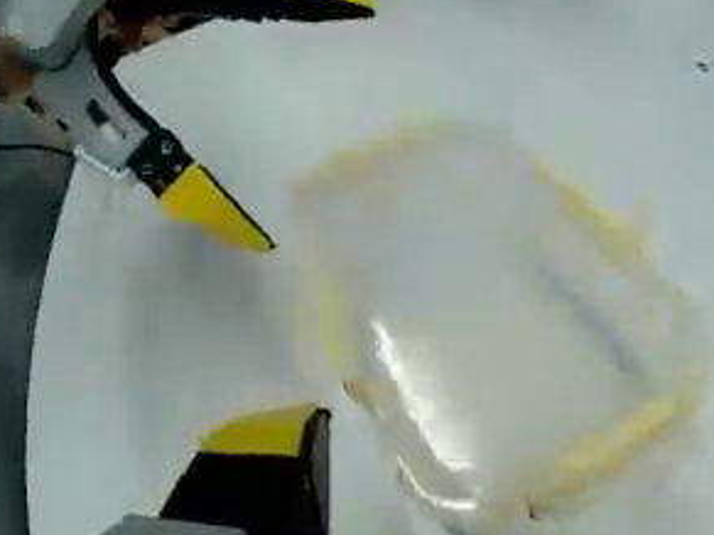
From the viewpoint of this photo, point (285, 236) is 13 in away.
Measured point to point, point (249, 202) and point (499, 84) are 9 in apart.
The z-distance from the camera to point (607, 396) is 8 in.
Of point (249, 202) and point (671, 506), the shallower in depth is point (671, 506).
By my estimate, point (599, 254) is 10 in from the camera.
